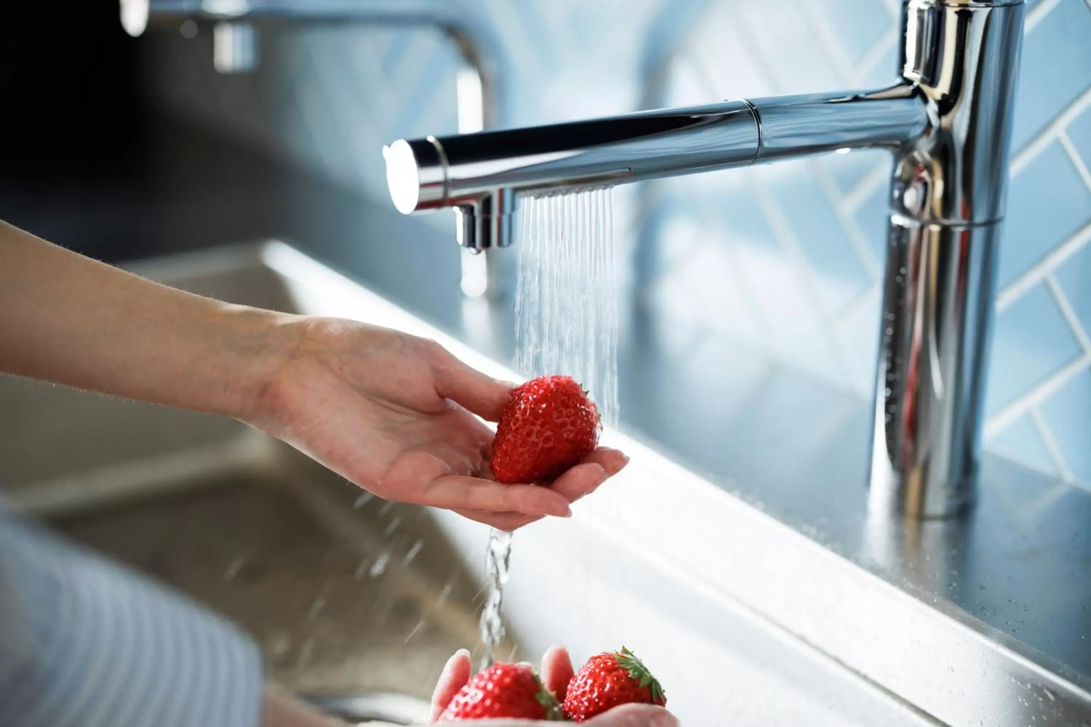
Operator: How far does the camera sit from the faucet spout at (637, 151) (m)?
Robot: The faucet spout at (637, 151) sits about 0.671 metres away.
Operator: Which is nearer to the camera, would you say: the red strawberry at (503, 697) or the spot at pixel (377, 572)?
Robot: Should be the red strawberry at (503, 697).
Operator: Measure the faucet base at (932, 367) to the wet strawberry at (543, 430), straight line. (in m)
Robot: roughly 0.163 metres
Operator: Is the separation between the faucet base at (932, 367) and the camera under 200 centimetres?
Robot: yep
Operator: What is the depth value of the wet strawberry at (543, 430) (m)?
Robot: About 0.727 metres.
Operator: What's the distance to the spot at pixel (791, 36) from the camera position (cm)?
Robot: The camera is 89.1 centimetres from the spot at pixel (791, 36).
